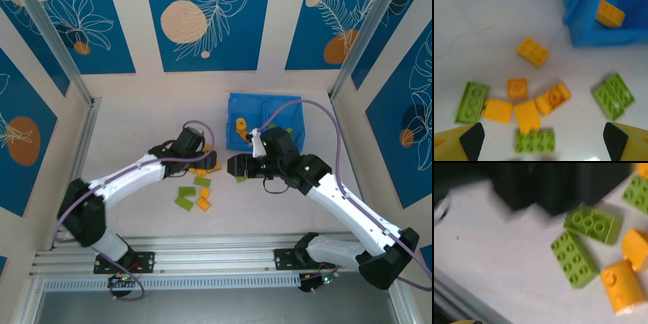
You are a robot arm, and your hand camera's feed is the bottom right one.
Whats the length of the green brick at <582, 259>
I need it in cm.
6.6 cm

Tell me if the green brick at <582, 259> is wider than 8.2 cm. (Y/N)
N

